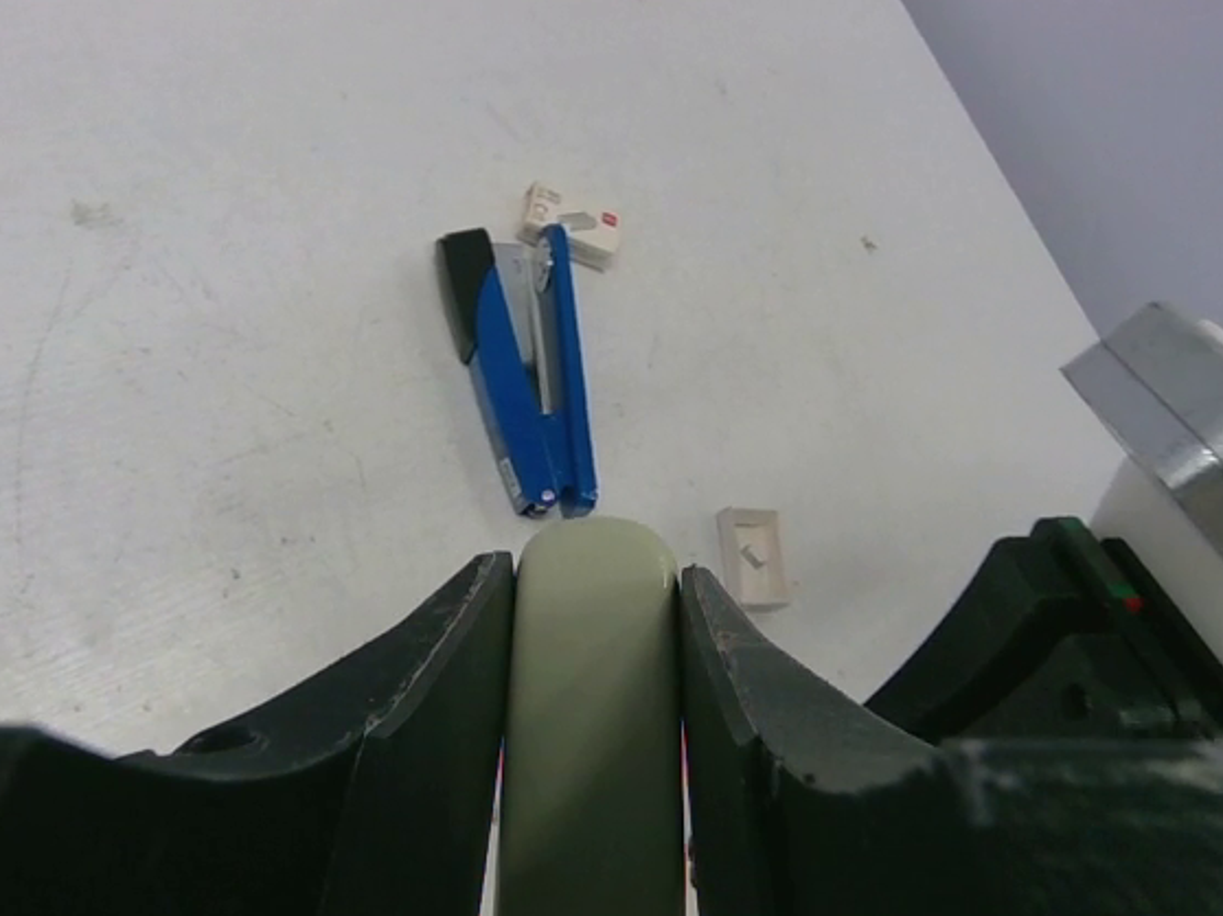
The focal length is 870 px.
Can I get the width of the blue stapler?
around 5.1 cm

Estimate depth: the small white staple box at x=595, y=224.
around 46.6 cm

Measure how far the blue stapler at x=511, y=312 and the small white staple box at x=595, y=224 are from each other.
around 8.4 cm

